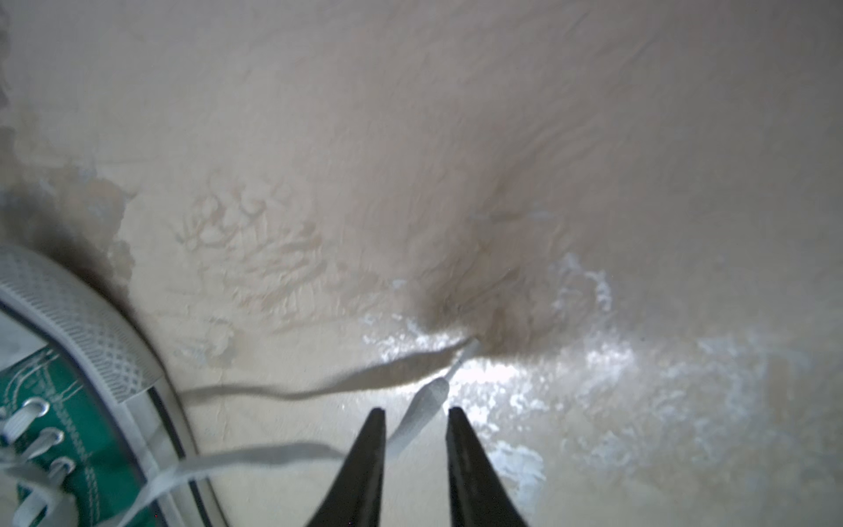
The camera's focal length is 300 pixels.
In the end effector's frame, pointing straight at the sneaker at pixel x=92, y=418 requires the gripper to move down.
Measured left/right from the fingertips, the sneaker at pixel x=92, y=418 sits 15.3 cm to the left.
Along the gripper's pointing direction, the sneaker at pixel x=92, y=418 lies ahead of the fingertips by 3.4 cm.
